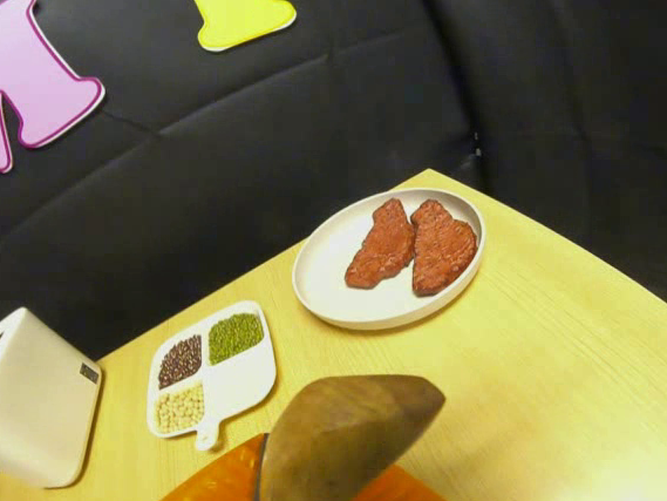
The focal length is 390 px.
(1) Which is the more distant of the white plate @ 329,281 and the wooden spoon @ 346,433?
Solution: the white plate
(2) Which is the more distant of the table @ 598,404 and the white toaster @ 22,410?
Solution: the white toaster
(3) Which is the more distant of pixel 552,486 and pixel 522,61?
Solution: pixel 522,61
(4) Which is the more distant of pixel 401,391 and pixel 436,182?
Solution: pixel 436,182
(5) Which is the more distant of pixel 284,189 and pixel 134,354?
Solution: pixel 284,189
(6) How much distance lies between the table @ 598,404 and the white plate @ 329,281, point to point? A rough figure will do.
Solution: about 29 cm
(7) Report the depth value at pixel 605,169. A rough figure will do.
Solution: about 56 cm
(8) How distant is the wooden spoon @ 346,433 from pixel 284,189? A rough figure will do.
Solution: about 57 cm
